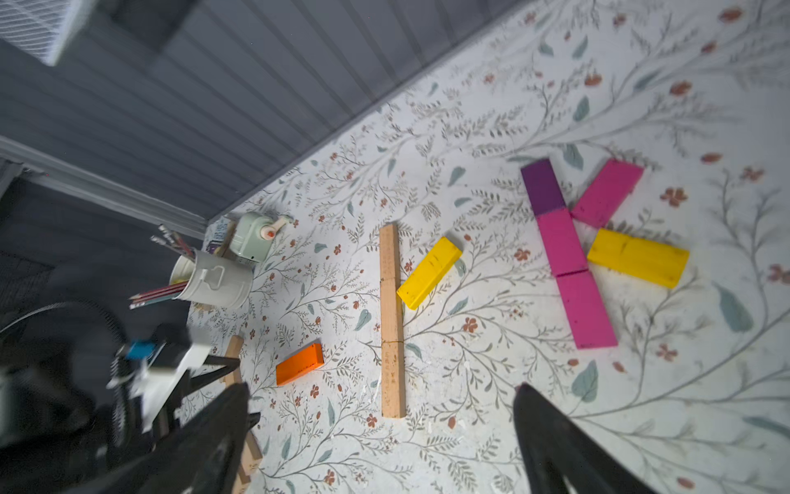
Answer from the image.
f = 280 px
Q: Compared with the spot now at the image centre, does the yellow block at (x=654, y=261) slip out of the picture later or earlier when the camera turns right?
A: later
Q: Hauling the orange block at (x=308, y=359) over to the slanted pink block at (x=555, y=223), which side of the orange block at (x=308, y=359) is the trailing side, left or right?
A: left
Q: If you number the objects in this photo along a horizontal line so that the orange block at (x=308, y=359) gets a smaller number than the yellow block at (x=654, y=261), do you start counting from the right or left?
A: left
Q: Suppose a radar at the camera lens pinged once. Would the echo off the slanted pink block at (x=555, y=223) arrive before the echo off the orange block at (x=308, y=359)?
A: yes
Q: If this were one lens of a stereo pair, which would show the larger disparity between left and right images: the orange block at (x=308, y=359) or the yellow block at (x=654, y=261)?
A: the yellow block
